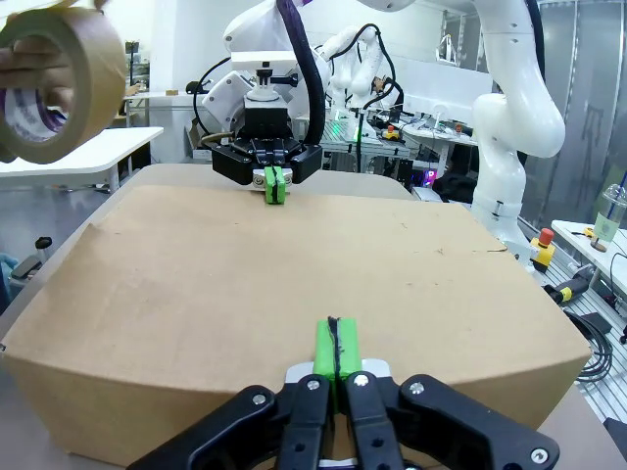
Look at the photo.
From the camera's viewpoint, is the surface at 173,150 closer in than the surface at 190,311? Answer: No.
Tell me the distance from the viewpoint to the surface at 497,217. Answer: About 67.6 cm.
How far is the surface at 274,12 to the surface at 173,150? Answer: About 362.7 cm.
